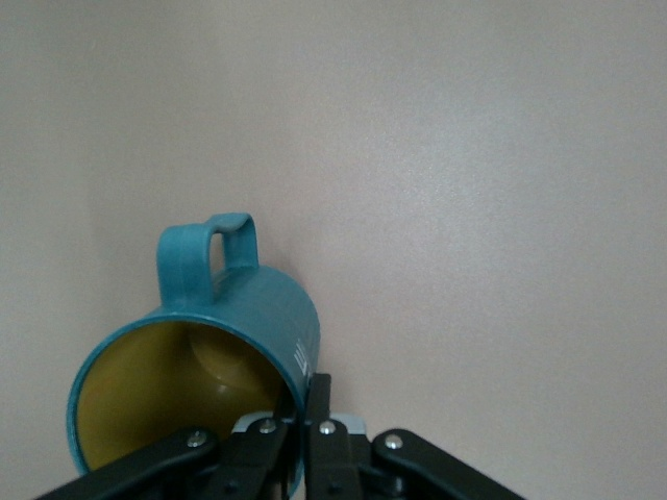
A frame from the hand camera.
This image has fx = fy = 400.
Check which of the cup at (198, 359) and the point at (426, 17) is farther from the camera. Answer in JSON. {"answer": "point at (426, 17)"}
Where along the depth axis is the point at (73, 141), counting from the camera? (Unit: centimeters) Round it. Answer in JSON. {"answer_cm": 23}
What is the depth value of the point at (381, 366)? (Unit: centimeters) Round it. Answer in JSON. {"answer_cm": 23}
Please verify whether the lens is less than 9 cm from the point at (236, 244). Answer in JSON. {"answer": false}
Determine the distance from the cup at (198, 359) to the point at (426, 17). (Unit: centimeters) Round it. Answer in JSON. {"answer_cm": 23}
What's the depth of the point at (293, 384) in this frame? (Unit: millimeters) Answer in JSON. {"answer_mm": 128}
